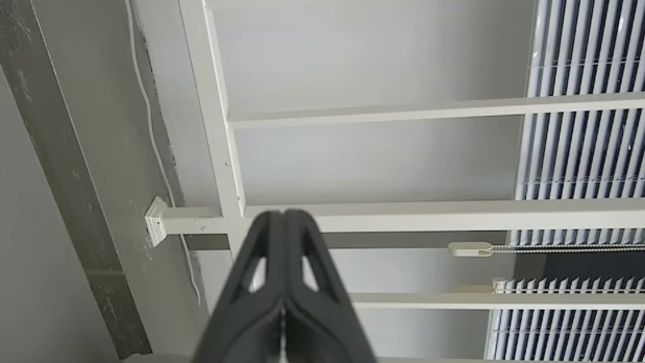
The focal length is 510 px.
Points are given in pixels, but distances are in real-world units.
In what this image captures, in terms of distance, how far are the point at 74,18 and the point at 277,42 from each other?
0.41 m

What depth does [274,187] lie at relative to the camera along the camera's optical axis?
3.790 ft

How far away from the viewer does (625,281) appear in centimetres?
103.2

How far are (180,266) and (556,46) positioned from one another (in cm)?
81.3

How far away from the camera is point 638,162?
87.7 cm

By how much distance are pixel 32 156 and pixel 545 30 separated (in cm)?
76.2

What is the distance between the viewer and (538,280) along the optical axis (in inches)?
41.12

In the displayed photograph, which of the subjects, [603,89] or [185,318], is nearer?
[603,89]

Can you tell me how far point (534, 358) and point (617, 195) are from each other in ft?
1.32

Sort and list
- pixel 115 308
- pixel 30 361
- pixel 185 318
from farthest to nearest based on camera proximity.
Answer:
pixel 185 318, pixel 115 308, pixel 30 361

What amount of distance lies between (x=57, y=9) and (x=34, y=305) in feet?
1.37

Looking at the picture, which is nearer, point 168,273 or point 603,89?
point 603,89

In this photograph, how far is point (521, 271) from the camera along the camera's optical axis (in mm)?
1041

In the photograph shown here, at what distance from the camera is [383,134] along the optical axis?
3.524 feet

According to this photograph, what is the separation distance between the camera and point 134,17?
91.6 centimetres

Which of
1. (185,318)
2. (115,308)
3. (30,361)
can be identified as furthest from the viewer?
(185,318)

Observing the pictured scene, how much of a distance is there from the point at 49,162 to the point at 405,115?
1.756 ft

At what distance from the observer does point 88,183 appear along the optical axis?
72.8cm

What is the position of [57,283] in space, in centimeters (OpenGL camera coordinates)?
(-40.7, -15.6, -73.8)

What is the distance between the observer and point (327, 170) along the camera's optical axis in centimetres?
112.9

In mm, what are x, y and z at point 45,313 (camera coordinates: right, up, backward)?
(-409, -195, -703)

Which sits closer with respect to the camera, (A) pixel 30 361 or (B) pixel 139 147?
(A) pixel 30 361

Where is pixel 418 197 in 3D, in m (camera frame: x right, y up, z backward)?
(0.210, -0.036, -1.162)
